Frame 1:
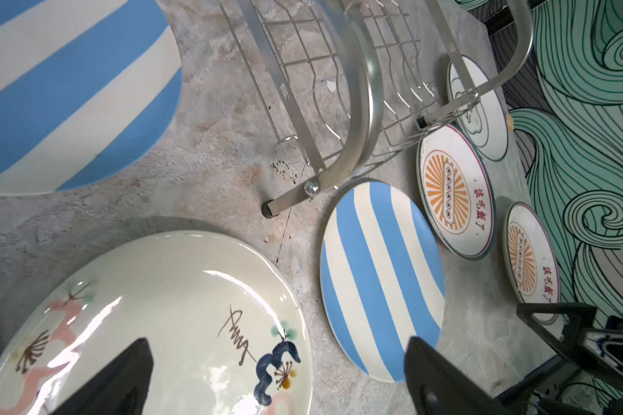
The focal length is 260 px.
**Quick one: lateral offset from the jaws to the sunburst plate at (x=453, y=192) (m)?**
0.287 m to the right

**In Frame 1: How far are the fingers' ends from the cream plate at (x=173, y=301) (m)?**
around 0.122 m

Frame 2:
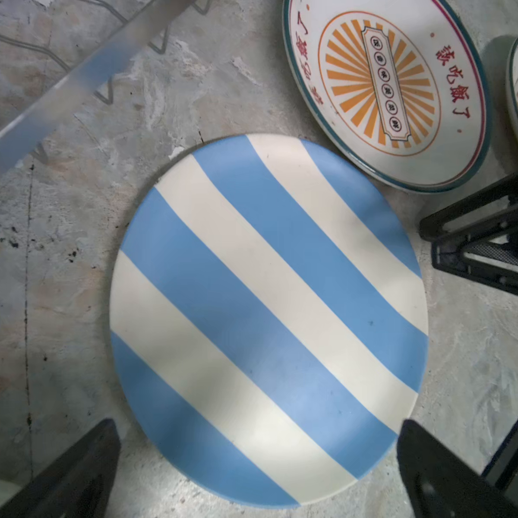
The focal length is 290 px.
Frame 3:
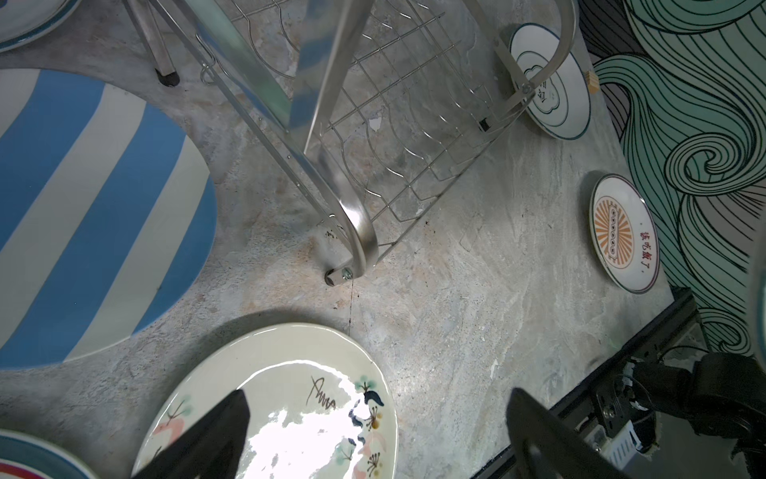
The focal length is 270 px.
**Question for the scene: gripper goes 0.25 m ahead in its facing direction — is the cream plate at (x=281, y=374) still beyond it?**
no

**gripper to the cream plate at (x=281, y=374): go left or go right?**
left

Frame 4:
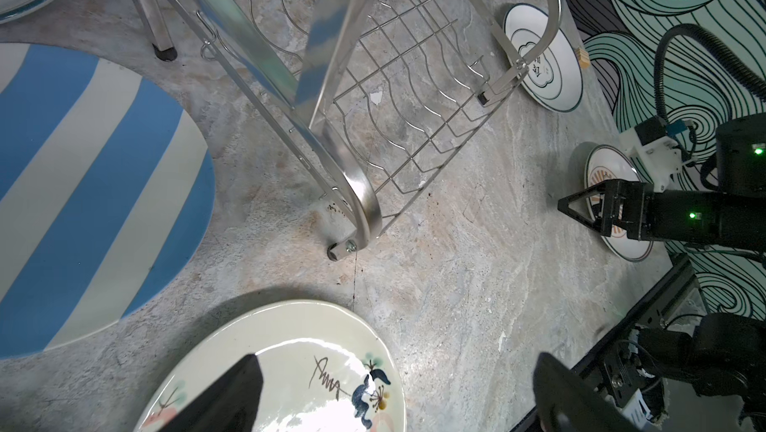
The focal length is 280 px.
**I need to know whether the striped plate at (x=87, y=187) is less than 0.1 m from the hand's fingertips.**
no

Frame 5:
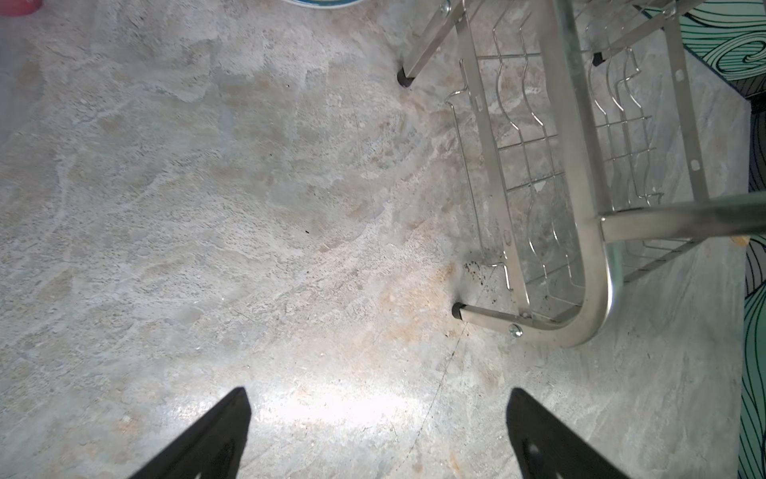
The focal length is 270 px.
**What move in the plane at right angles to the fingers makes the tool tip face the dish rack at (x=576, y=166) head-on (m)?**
0.100 m to the right / 0.061 m up

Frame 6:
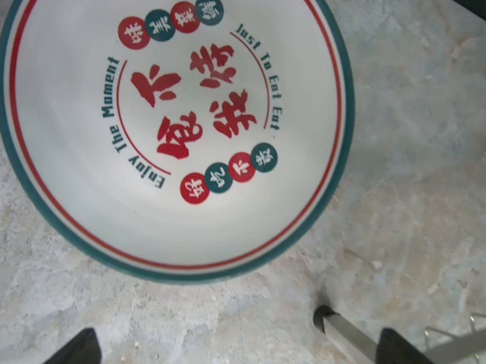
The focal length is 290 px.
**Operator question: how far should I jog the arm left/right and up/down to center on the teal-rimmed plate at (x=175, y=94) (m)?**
0.038 m to the left / 0.049 m up

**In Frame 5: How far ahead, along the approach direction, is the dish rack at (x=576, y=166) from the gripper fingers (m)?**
around 0.074 m

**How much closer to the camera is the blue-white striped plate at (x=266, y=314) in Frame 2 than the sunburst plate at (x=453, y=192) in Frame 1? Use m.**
0.245 m

